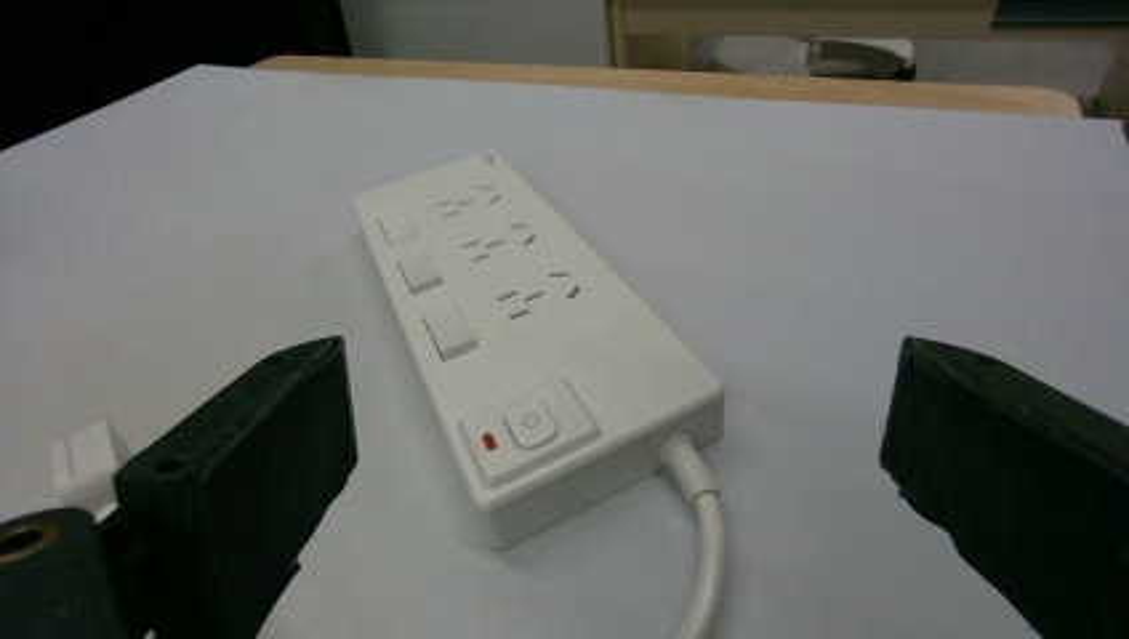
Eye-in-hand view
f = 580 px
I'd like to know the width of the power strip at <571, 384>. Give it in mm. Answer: 84
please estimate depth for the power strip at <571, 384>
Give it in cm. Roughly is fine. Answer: 19
